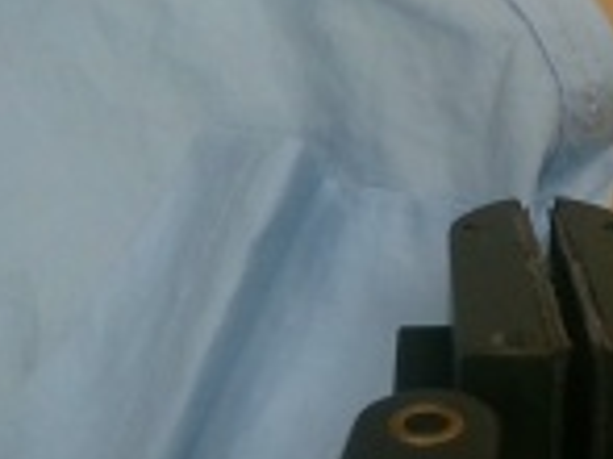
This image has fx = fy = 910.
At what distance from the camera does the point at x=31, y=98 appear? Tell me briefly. About 16.8 centimetres from the camera.
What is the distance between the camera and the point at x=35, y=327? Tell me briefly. 13.6 centimetres, roughly.
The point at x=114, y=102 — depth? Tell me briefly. Close to 16.3 centimetres.
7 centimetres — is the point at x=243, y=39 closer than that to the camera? no
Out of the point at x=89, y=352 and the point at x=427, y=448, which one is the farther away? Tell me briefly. It's the point at x=89, y=352.
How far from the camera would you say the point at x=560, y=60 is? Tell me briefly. 12.6 centimetres or so.
